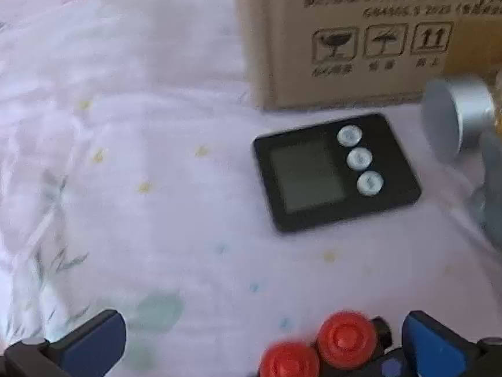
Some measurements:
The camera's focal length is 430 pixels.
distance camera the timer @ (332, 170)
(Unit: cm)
Approx. 18.9 cm

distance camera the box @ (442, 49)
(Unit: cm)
Approx. 18.5 cm

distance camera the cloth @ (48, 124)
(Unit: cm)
Approx. 22.1 cm

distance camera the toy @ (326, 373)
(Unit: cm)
Approx. 12.7 cm

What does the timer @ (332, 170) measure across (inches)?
Approx. 2.6 in

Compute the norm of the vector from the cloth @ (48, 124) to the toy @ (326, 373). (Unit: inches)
Approx. 7.8 in

